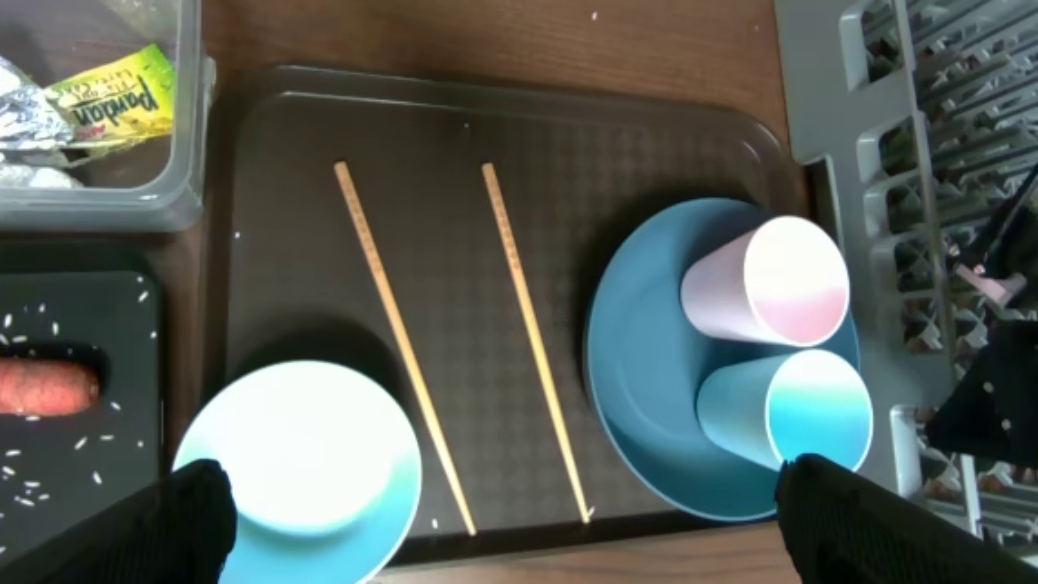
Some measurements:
A grasp on the small pink cup at (764, 287) requires a jaw opening of about three inches.
